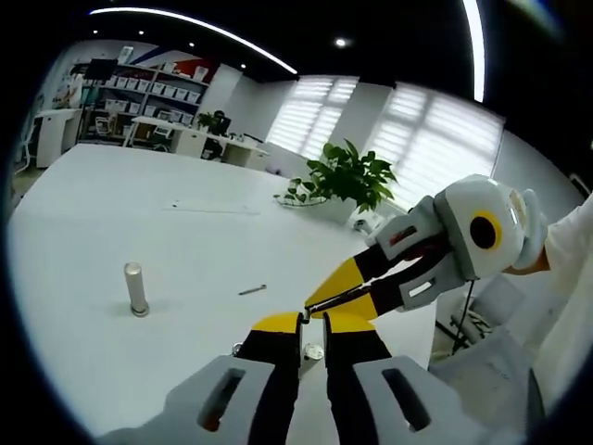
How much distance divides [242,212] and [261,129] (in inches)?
176.91

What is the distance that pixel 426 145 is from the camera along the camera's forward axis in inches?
79.97

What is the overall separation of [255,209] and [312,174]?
1.024 ft

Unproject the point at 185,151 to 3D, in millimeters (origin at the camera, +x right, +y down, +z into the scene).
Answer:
(-1791, -1079, 2261)

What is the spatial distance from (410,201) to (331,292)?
2.43 m

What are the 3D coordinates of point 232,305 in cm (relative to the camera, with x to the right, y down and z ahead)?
(-10.4, 10.6, 23.2)

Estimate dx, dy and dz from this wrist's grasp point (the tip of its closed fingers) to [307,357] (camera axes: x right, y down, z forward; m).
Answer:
(-0.006, 0.060, 0.033)

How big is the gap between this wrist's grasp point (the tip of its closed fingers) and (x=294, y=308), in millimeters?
183

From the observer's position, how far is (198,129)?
8.630 ft

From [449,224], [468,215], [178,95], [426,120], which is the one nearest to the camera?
[468,215]

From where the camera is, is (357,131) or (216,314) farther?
(357,131)

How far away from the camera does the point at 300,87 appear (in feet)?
11.75

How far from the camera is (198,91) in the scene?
11.397 feet

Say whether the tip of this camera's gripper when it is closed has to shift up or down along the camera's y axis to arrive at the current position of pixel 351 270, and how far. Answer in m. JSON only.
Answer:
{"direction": "up", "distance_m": 0.028}

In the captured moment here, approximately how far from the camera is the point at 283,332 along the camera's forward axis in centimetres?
8.3

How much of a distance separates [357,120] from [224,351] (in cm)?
316.0

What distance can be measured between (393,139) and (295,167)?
5.989 feet

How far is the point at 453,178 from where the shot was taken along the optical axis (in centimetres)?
182.4

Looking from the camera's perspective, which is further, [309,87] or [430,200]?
[309,87]

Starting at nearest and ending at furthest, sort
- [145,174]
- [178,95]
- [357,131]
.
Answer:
1. [145,174]
2. [357,131]
3. [178,95]

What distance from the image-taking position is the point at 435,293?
0.410 ft

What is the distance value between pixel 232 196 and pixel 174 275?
42.0 cm

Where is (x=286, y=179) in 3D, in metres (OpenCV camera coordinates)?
(-0.162, -0.332, 1.351)

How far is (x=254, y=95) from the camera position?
462.3cm

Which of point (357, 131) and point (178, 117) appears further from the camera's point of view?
point (178, 117)

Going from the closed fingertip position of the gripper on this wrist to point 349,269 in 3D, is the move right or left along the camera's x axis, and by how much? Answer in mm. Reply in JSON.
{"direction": "right", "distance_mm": 24}

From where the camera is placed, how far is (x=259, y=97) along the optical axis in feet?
14.58
